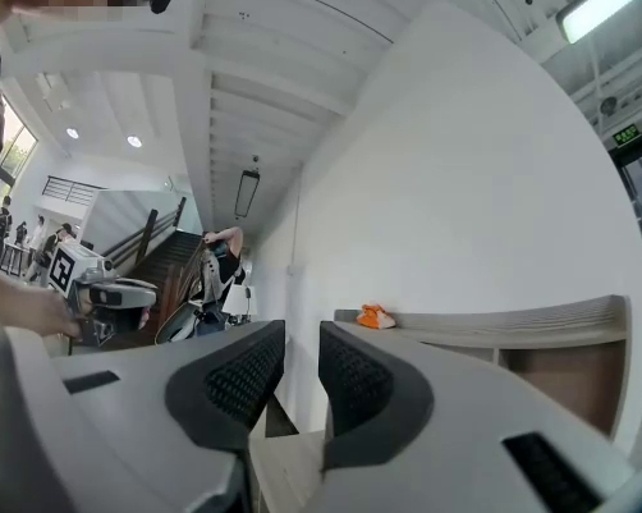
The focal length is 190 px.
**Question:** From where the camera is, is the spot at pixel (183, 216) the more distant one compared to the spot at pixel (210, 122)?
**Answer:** yep

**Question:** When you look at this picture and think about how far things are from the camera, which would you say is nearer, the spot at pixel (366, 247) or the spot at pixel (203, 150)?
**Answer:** the spot at pixel (366, 247)

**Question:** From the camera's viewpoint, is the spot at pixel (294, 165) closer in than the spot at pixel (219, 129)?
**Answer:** nope

